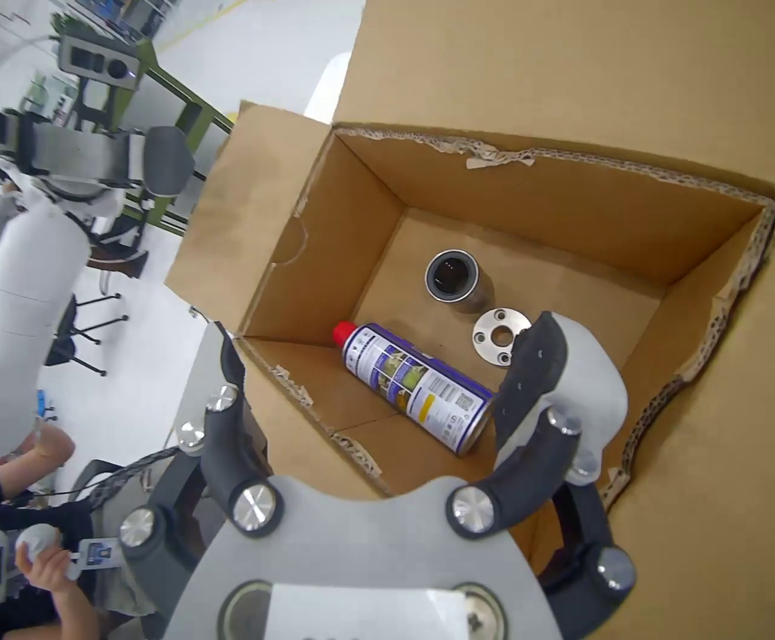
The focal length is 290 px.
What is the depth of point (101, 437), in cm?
211.0
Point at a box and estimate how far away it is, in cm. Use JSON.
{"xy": [545, 200], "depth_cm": 20.4}
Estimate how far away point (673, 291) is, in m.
0.207
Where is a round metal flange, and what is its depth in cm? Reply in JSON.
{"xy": [501, 334], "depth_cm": 28.8}
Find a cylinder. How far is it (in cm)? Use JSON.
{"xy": [453, 283], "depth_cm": 27.3}
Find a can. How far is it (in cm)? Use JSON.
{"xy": [418, 388], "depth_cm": 26.8}
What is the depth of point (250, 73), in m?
2.104
